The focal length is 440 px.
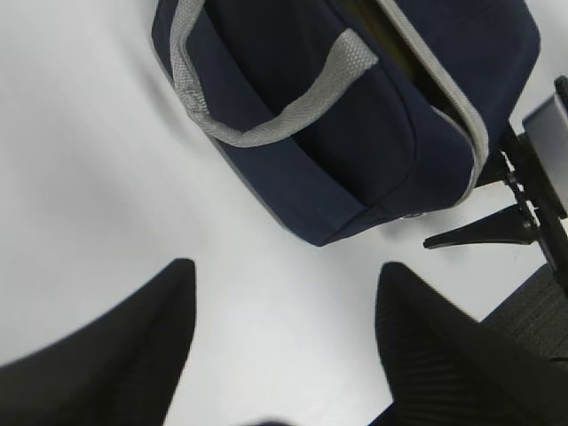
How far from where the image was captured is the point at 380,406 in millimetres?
390

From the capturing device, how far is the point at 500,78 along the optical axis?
224mm

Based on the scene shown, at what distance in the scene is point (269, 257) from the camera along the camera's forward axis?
404 mm

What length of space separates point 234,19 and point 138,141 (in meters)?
0.190

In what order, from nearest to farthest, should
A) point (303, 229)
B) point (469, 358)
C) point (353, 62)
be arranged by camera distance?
point (469, 358)
point (353, 62)
point (303, 229)

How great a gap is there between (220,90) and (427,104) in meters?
0.154

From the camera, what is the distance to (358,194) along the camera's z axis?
0.876 feet

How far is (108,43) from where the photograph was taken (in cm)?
41.4

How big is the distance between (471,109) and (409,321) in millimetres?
158

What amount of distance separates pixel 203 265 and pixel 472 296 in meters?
0.255

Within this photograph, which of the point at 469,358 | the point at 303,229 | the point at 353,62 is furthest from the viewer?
the point at 303,229

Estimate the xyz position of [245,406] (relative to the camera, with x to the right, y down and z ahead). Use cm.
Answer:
(-3.3, 17.9, 37.8)

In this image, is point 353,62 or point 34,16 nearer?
point 353,62

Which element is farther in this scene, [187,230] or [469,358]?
[187,230]

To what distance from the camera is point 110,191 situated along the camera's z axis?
38.5cm

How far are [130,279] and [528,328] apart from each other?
1.323 m

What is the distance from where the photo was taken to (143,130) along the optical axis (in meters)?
0.402

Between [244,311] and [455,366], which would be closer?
[455,366]

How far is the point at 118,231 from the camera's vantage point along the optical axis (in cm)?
37.7

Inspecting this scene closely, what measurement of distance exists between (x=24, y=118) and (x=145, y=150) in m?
0.106

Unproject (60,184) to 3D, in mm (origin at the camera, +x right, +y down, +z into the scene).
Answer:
(-193, -12, 380)

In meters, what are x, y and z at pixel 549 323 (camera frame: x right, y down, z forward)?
(0.804, 0.378, 1.333)

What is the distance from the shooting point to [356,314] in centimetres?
40.5
